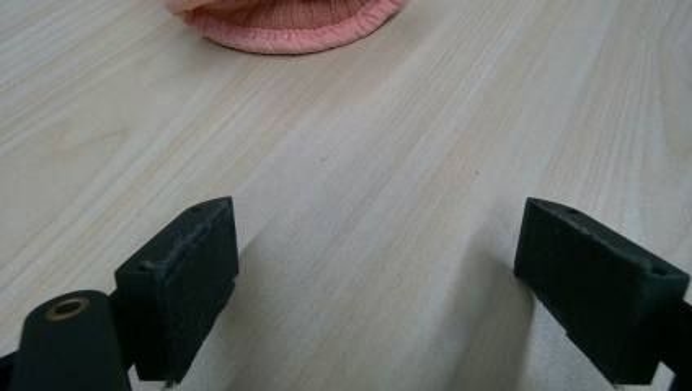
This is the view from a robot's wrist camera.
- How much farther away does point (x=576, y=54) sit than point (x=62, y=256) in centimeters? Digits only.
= 4.2
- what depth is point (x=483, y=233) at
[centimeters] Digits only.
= 10.9
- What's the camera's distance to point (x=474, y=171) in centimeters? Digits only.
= 11.9
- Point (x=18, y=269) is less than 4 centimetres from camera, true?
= no
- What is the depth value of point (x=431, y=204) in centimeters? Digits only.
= 11.3
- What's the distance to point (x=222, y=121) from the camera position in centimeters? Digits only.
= 12.8
